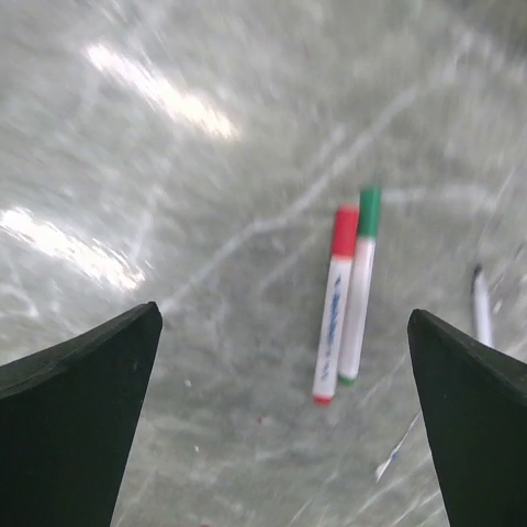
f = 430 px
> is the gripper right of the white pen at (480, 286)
No
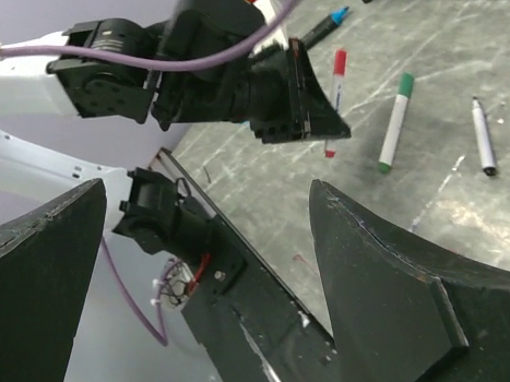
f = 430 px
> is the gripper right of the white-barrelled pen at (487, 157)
No
